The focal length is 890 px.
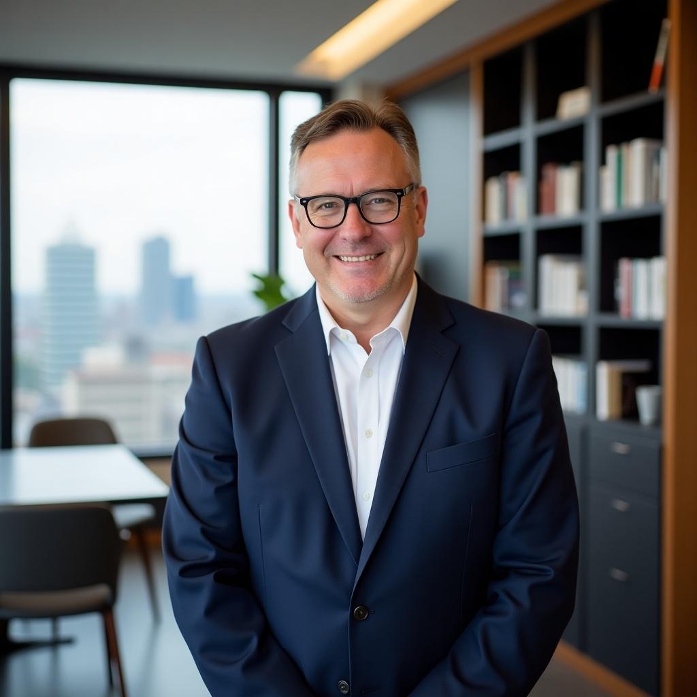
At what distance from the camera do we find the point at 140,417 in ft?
19.9

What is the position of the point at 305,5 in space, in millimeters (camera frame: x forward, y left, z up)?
(4176, 202, 1600)

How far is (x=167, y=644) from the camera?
4316 millimetres

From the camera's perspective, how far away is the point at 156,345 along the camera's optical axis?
6.05 metres

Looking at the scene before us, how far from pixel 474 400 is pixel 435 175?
4.24 meters

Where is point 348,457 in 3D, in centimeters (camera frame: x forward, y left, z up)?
(162, 0, -20)

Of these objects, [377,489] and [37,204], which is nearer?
[377,489]

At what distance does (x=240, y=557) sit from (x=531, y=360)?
0.64 meters

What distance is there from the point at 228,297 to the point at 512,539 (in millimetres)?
4787

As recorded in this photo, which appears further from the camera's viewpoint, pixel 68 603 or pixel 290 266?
pixel 290 266

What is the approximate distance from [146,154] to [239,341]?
4622 mm

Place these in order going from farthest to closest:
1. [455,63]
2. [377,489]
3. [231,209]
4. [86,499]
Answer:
[231,209] → [455,63] → [86,499] → [377,489]

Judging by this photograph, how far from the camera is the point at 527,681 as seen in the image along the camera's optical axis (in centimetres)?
158

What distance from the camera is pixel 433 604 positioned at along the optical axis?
1.58 metres

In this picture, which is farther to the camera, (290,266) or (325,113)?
(290,266)

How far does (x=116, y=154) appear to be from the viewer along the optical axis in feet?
19.5

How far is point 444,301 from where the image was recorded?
1765mm

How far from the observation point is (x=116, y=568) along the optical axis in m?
3.21

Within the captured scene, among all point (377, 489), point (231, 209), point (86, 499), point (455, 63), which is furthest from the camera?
point (231, 209)

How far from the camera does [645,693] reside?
3.74 meters

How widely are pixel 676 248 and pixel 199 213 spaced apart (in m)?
3.51

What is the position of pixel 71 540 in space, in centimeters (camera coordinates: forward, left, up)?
(304, 94, -65)

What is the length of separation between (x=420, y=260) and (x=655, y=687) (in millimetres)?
3158
